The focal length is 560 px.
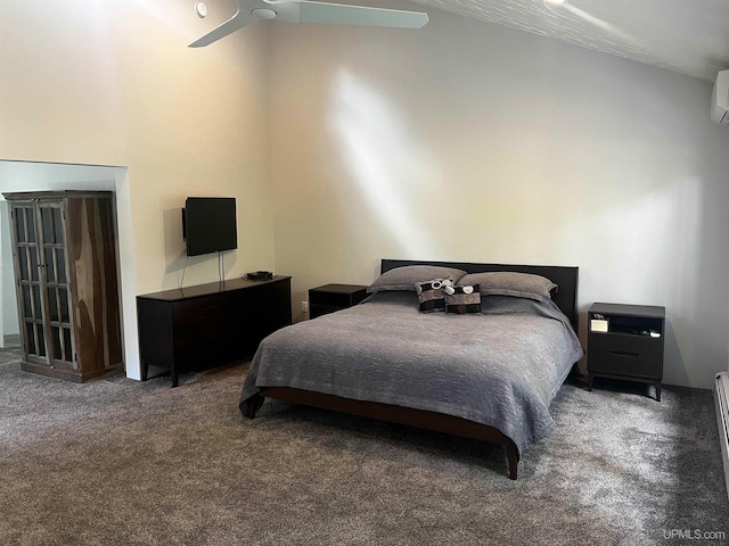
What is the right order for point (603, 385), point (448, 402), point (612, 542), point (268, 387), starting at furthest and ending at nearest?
1. point (603, 385)
2. point (268, 387)
3. point (448, 402)
4. point (612, 542)

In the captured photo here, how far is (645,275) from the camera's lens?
443 centimetres

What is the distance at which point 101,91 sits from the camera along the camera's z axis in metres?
4.36

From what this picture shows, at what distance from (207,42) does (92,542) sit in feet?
9.57

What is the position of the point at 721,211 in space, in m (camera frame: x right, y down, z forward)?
(2.66, -0.46, 4.15)

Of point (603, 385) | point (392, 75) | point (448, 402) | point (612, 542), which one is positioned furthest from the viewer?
point (392, 75)

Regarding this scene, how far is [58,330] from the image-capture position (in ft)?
15.8

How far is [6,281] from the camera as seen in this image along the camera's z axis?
6.04 meters

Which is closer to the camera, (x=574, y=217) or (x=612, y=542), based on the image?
(x=612, y=542)

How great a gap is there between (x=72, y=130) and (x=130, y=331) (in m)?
1.69

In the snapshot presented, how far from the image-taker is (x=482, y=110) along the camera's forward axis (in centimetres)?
495

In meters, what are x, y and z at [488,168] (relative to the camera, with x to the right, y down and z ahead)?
(1.10, -0.93, 4.98)

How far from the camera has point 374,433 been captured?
141 inches

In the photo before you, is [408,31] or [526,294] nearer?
[526,294]

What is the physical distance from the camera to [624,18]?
281 cm

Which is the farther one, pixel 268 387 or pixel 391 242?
pixel 391 242

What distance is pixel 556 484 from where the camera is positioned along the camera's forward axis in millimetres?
2924

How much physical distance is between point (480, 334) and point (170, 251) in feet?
9.44

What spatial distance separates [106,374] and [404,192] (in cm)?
317

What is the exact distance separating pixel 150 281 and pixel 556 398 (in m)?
3.46

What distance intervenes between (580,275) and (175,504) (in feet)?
11.6

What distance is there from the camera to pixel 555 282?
4688mm

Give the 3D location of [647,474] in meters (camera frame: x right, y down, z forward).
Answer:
(1.52, 1.08, 2.99)
